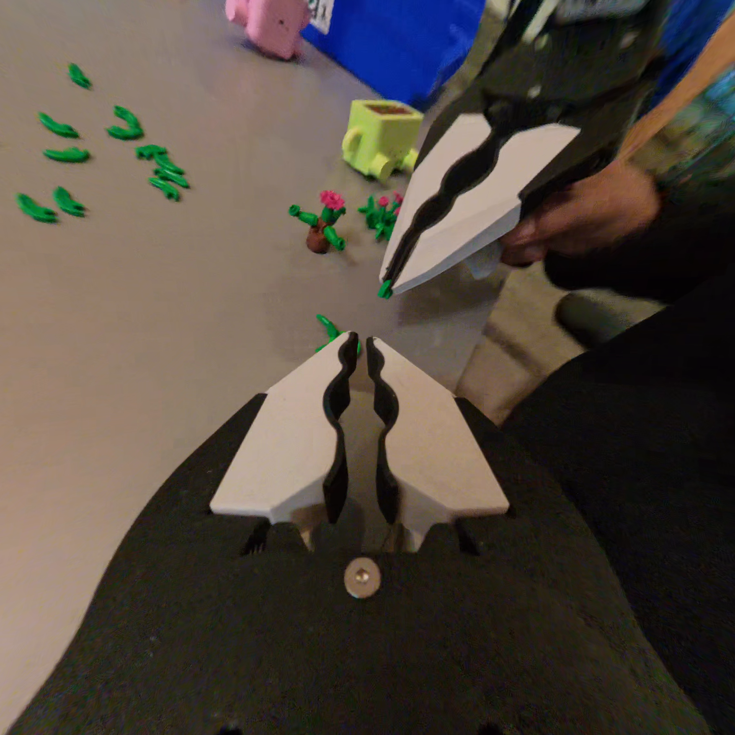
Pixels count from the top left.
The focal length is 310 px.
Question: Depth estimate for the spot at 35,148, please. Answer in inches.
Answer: Looks like 6 inches.

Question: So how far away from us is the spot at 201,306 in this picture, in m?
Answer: Looks like 0.16 metres.

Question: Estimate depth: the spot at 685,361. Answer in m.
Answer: Its depth is about 0.17 metres.

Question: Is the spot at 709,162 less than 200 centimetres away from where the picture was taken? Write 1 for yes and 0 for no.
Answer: 0

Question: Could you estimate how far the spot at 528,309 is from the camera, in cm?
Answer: Depth: 151 centimetres.

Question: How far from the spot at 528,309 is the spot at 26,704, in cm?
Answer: roughly 172 centimetres

